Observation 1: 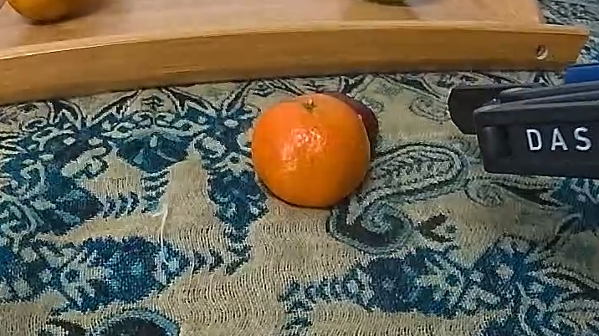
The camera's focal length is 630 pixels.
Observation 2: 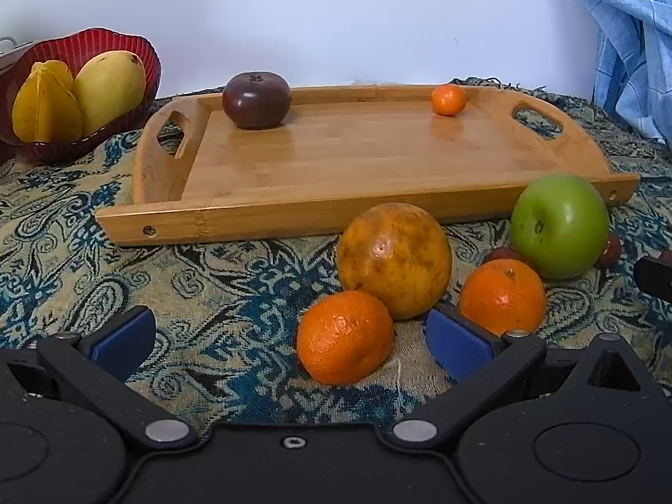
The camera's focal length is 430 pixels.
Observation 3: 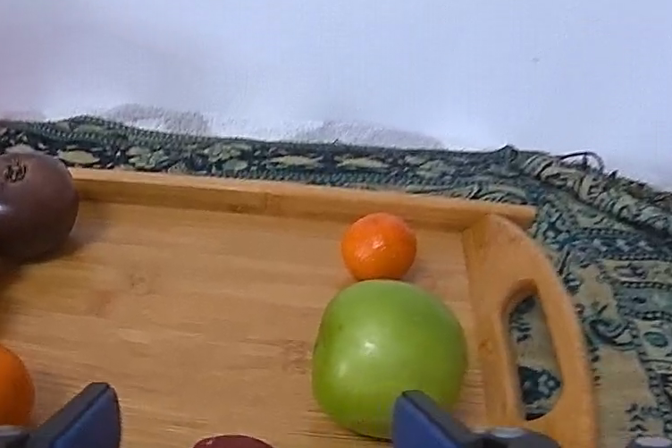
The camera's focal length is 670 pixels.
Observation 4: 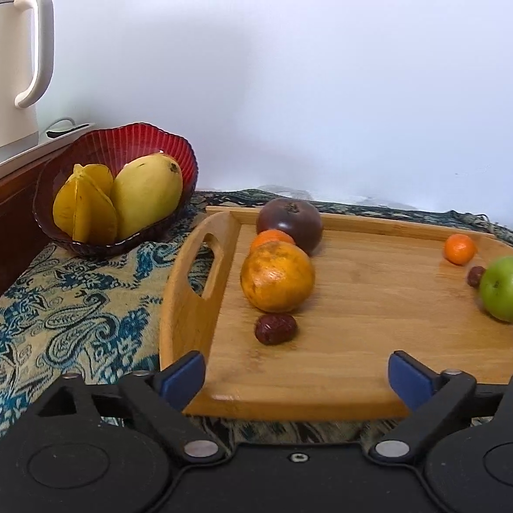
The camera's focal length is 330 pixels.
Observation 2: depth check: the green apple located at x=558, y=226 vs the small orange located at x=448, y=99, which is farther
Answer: the small orange
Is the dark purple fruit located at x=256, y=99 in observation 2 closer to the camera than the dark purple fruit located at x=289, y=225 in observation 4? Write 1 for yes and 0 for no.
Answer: 0
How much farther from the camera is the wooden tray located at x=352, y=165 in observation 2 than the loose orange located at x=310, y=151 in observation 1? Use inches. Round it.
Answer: 4 in
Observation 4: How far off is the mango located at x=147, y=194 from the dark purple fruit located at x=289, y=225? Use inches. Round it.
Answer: around 6 in
